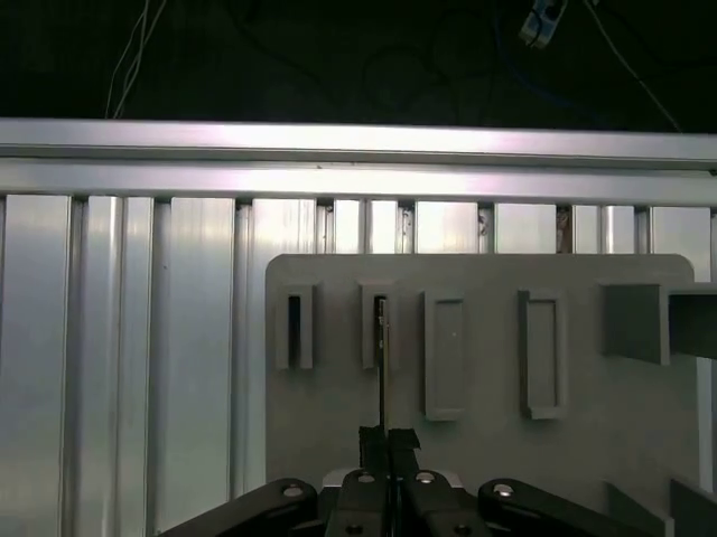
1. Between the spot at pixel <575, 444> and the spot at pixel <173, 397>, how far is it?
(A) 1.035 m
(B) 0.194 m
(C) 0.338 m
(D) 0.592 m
(B) 0.194 m
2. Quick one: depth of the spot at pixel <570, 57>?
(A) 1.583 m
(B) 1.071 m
(B) 1.071 m
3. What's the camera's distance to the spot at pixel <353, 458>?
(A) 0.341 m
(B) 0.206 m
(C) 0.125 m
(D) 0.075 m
(B) 0.206 m
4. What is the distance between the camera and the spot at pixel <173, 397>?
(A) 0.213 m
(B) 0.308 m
(A) 0.213 m
